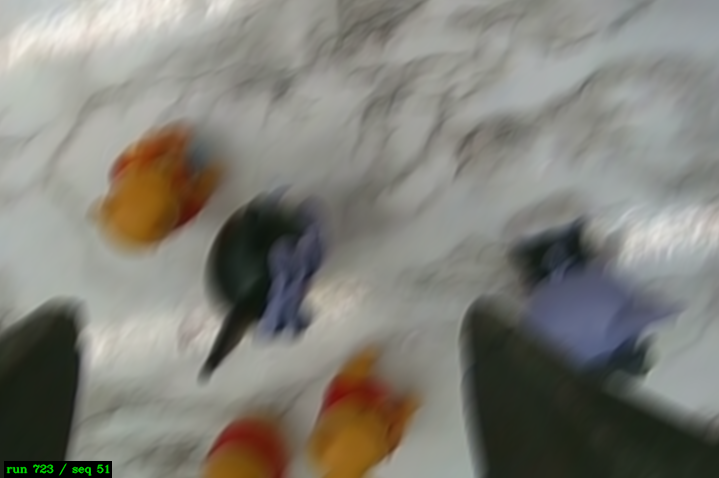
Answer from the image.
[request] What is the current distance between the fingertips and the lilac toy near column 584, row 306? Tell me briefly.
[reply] About 14.4 centimetres from the lilac toy near column 584, row 306.
